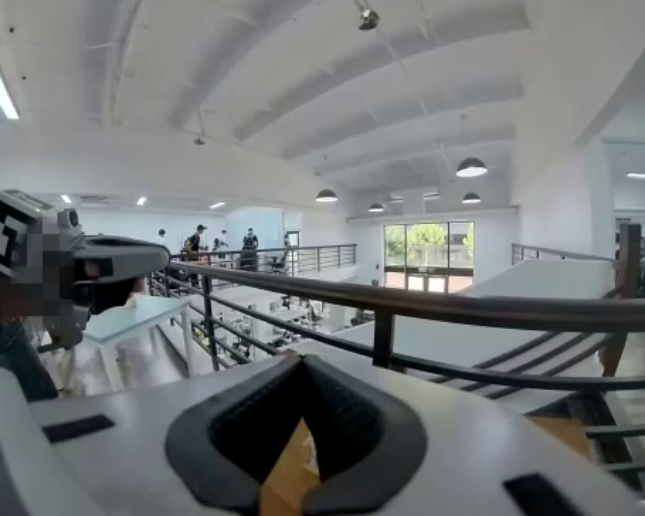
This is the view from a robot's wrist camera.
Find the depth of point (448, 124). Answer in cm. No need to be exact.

377 centimeters

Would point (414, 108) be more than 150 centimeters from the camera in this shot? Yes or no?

yes

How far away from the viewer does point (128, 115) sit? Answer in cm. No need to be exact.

242 centimeters

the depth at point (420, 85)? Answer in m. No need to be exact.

2.83 meters

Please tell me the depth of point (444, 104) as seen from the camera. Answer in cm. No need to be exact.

310 centimeters

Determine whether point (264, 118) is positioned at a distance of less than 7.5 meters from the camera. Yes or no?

yes

